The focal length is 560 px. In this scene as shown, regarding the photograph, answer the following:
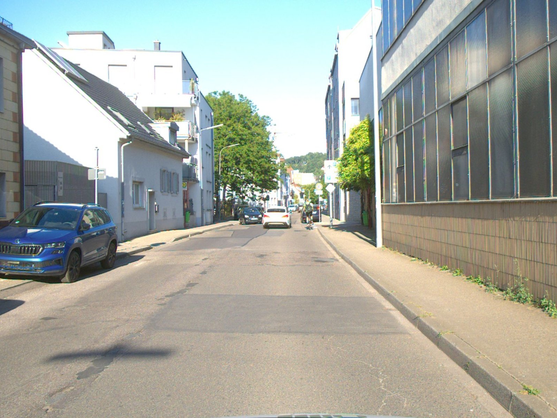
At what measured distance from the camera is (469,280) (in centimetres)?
980

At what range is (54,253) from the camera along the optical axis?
11693 millimetres

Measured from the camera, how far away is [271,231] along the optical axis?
108ft

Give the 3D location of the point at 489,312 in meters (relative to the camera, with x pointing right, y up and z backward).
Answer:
(2.85, -1.33, -7.53)

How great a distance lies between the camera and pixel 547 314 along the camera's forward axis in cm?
704

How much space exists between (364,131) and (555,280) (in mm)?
23438

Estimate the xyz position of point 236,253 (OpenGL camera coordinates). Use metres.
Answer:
(-1.36, -1.40, -18.45)

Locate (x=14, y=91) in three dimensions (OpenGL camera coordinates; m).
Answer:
(-7.56, 3.19, -16.26)

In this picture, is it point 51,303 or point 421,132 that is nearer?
point 51,303

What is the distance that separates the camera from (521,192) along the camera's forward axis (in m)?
8.23

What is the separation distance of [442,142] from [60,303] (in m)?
8.22

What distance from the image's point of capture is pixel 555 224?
7095 mm

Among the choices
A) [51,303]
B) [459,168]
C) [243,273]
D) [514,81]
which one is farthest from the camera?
[243,273]

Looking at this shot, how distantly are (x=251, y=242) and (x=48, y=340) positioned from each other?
1718cm

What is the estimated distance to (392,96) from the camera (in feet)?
55.6

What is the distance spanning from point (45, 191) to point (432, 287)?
14672 millimetres

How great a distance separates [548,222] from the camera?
23.9 ft

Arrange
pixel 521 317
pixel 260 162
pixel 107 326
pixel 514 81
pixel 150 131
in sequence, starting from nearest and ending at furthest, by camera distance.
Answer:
1. pixel 521 317
2. pixel 107 326
3. pixel 514 81
4. pixel 150 131
5. pixel 260 162

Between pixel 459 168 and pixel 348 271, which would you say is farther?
pixel 348 271

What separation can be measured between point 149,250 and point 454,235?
13.5m

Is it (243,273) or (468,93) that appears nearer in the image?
(468,93)

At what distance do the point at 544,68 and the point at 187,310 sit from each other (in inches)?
237

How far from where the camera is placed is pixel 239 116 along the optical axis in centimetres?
7444
